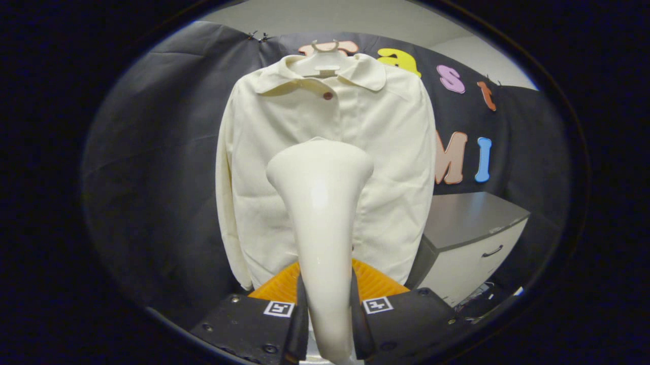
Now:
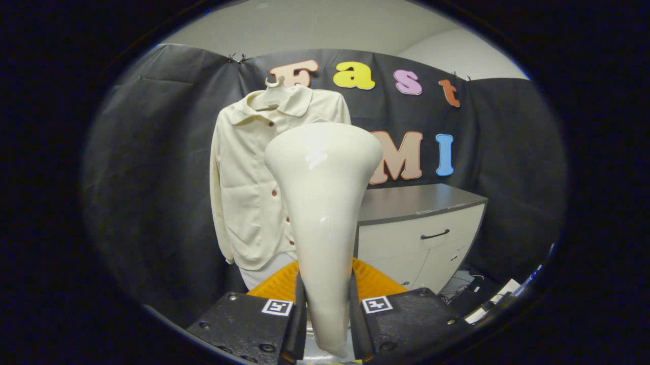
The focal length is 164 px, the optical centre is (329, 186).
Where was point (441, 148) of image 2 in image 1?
[481, 153]
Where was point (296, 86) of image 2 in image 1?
[360, 56]
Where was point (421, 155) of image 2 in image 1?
[464, 159]
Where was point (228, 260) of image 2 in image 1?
[245, 287]
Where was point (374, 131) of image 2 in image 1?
hidden
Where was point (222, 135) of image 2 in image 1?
[239, 111]
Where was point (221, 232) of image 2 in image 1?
[236, 259]
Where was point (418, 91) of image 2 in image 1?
[462, 89]
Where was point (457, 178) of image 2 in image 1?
[491, 185]
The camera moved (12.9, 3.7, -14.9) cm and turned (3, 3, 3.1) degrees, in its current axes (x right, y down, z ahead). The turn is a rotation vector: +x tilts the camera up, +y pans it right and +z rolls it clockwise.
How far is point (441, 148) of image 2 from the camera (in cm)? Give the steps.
Match in image 1: (481, 153)
Lens distortion: too large to triangulate
Estimated depth: about 79.3 cm
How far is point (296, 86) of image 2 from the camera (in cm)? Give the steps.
Match in image 1: (360, 56)
Lens distortion: too large to triangulate
Estimated depth: about 37.7 cm
